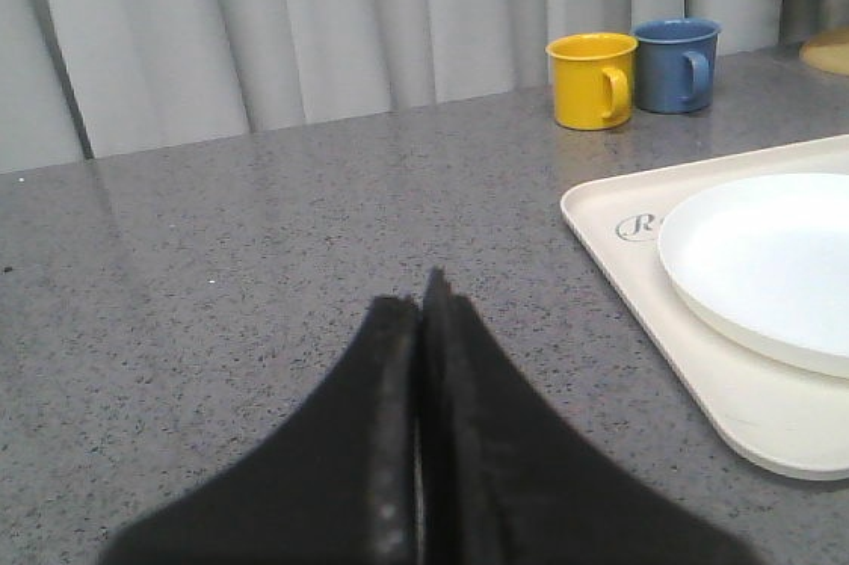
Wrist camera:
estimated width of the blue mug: 6.3 cm
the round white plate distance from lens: 42.2 cm
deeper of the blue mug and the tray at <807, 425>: The blue mug
